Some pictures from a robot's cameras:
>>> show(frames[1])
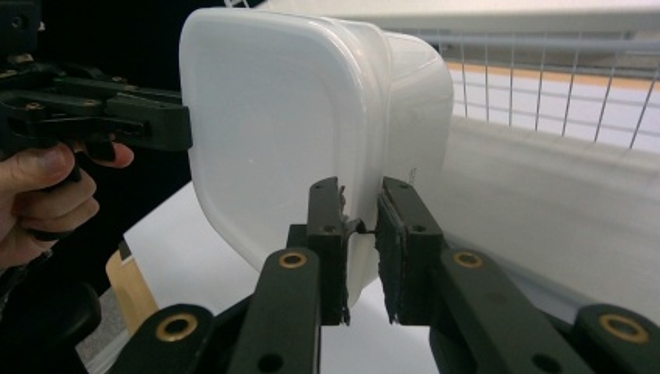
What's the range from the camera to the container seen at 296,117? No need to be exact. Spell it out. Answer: thirteen centimetres
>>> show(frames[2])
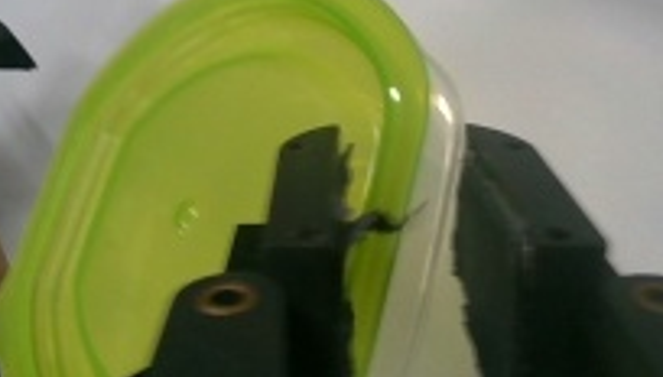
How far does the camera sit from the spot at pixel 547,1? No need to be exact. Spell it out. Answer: seventeen centimetres
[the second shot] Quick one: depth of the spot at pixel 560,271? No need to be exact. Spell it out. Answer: seven centimetres
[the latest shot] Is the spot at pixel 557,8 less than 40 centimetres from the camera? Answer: yes
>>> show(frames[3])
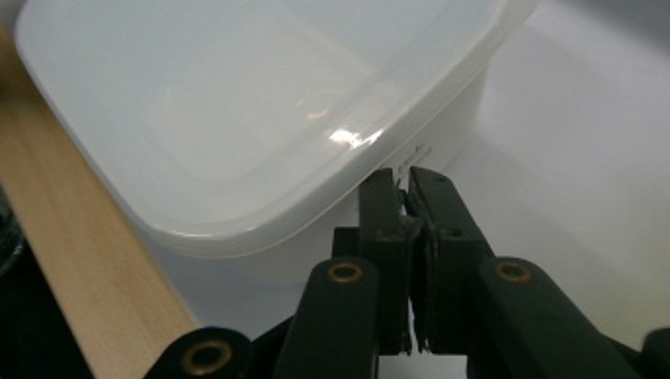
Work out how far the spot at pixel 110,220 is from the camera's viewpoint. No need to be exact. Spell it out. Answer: twenty centimetres
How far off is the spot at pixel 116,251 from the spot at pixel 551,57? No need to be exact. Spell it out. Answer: twenty centimetres
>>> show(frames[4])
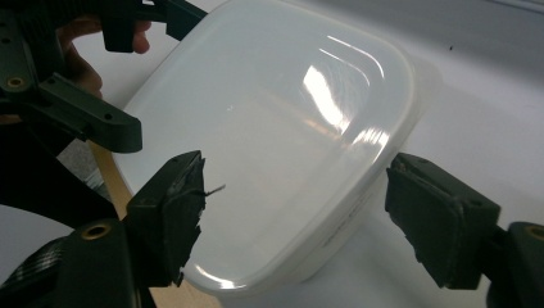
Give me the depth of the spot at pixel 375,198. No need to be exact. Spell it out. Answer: fifteen centimetres
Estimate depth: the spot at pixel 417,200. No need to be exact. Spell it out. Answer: eight centimetres
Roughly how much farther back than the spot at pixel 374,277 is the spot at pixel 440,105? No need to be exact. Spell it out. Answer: two centimetres
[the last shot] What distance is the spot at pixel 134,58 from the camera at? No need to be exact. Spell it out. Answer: twenty-nine centimetres
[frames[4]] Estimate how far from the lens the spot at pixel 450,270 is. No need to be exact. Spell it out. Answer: seven centimetres
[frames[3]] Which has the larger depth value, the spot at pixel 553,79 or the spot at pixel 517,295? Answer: the spot at pixel 553,79
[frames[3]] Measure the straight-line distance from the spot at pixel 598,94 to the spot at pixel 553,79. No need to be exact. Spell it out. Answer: two centimetres
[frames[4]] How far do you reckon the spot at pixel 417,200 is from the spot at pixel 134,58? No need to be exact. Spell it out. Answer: thirty centimetres
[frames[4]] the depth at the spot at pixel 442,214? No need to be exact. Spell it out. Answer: seven centimetres
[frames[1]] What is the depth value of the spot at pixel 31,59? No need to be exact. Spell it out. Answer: twenty centimetres
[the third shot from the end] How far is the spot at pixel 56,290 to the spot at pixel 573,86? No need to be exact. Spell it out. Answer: twelve centimetres
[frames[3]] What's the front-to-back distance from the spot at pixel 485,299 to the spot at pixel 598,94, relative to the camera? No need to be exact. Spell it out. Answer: nine centimetres
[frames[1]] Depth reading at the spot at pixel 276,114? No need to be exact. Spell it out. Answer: fourteen centimetres
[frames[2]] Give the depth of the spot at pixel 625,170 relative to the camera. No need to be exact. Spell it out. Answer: fifteen centimetres
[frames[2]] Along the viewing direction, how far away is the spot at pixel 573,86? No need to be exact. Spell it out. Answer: sixteen centimetres
